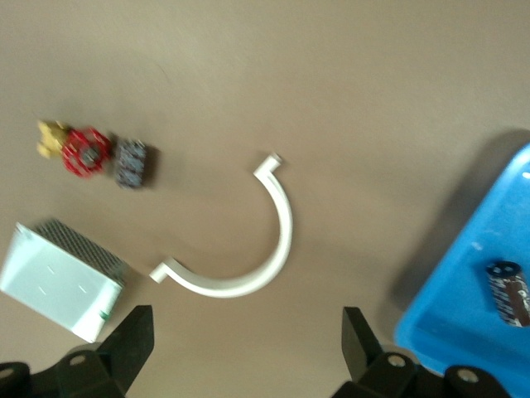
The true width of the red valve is 4 cm.
